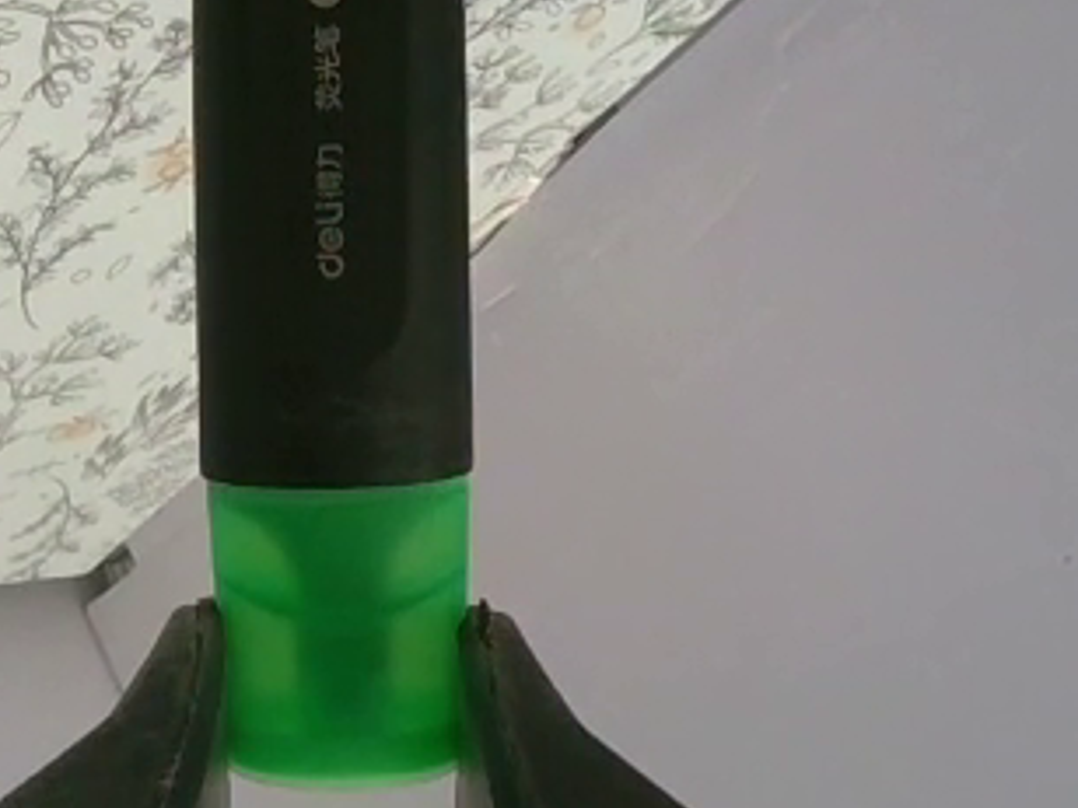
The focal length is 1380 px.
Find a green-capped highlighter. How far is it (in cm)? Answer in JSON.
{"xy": [334, 85], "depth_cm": 12.5}
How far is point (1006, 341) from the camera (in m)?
0.414
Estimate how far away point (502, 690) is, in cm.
11.0
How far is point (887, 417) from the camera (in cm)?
43.9
